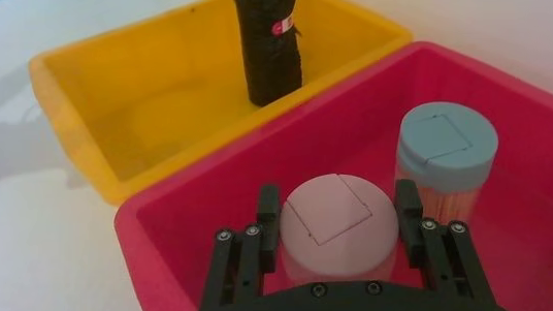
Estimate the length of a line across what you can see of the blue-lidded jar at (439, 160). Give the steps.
Real span ≈ 4.7 cm
Opposite edges: (397, 148), (488, 174)
Span in the image = sqrt((488 - 397)^2 + (174 - 148)^2) = 95 px
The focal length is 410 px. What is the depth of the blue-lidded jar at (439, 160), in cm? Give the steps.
Distance from the camera = focal length * real span / span in the image = 410 * 4.7 / 95 = 20.3 cm
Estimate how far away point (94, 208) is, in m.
0.28
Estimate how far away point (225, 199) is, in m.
0.23
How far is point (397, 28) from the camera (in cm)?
32.4
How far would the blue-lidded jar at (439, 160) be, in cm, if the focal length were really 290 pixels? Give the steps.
Distance from the camera = focal length * real span / span in the image = 290 * 4.7 / 95 = 14.3 cm
